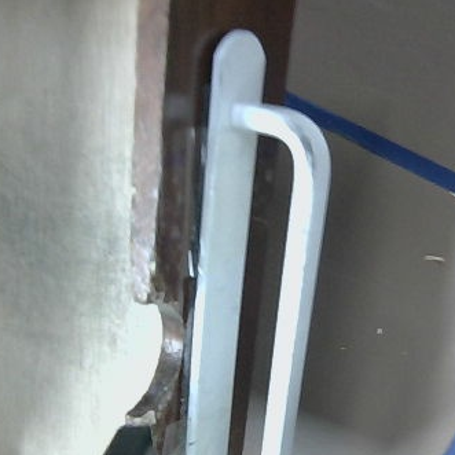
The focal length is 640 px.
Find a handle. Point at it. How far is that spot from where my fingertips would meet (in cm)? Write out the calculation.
Where the fingertips would meet: at (345, 436), depth ~ 15.9 cm
Handle: at (238, 114), depth ~ 19.2 cm
Forward = object depth - fingertip depth = 19.2 - 15.9 = 3.3 cm
Right of the fingertips ~ -3.0 cm
Down from the fingertips ~ -8.8 cm
Straight-line distance = sqrt(forward**2 + right**2 + down**2) = sqrt(3.3**2 + (-3.0)**2 + (-8.8)**2) = 9.9 cm
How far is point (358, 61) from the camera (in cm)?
33.0
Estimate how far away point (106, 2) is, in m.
0.243
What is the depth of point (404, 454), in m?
0.374
